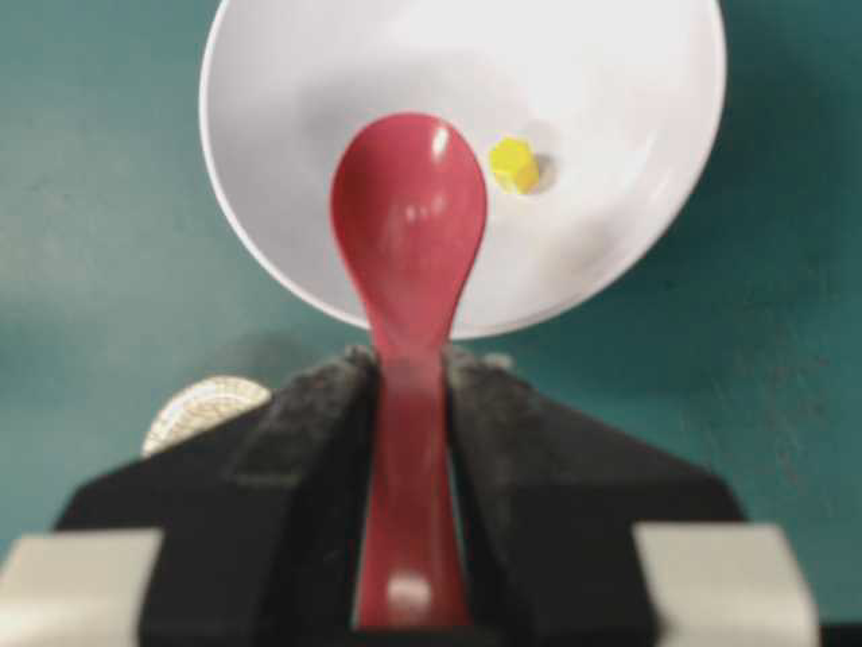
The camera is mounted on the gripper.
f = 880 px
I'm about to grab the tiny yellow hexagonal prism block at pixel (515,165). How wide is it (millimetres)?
It measures about 17 millimetres.
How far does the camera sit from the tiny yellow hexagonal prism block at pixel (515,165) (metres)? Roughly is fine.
It's 0.29 metres away.
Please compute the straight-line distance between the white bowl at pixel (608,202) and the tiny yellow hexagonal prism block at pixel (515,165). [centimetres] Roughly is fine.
Estimated: 3 centimetres.
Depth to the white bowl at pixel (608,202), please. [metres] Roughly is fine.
0.28 metres.
